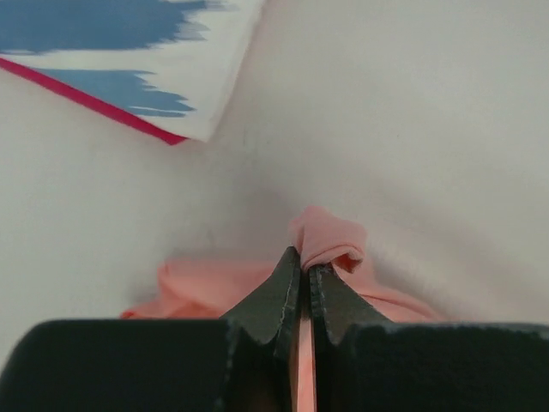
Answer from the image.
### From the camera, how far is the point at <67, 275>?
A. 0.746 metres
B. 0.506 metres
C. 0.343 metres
C

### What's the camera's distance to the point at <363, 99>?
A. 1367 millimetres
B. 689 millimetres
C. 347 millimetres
C

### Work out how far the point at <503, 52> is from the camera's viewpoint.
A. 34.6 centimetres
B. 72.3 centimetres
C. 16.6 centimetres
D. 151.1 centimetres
A

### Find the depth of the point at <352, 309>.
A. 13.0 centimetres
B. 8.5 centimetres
B

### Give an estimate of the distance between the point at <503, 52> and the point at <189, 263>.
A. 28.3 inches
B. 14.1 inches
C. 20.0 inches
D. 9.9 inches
B

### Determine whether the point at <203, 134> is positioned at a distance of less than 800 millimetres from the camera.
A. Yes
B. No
A

